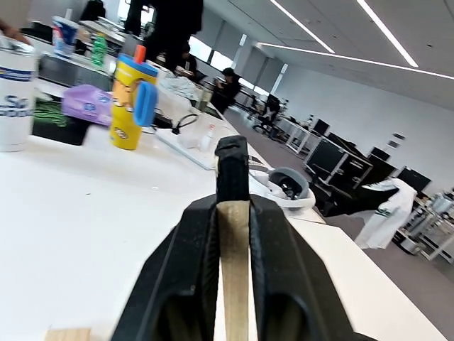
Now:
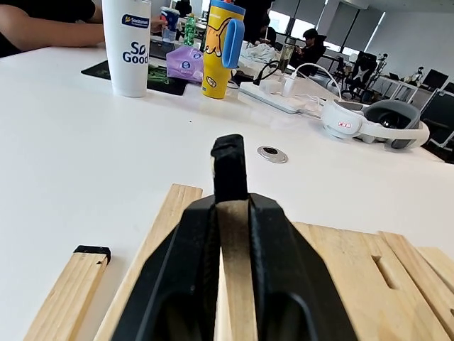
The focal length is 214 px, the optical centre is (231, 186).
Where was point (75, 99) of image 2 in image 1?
out of view
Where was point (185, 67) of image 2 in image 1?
[88, 109]
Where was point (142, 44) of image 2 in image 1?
[22, 97]
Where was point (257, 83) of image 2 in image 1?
[176, 132]
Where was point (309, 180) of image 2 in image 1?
hidden
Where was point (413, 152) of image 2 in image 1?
[304, 214]
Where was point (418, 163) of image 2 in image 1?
[306, 226]
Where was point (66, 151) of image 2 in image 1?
out of view
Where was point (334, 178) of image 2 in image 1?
hidden
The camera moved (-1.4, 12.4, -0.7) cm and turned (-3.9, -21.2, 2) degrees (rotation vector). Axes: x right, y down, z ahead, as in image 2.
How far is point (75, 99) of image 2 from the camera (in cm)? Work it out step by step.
Same point in image 1: out of view, so can't triangulate
Estimated depth ≈ 38.5 cm
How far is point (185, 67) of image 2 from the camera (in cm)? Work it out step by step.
Same point in image 1: (88, 109)
Lens distortion: small
Without the rotation = (88, 109) rotated by (3.9, 21.2, -2) degrees = (179, 108)
Parallax in y = 108 − 67 = 41 px
Pixels from centre = 108 − 186 = -78 px
Depth = (focal length × move down − pixels from centre × move ahead) ÷ parallax = (214 × 12.4 − (-78) × (-0.7)) ÷ 41 = (2653.6 − 54.6) ÷ 41 = 2599 ÷ 41 = 63.4 cm
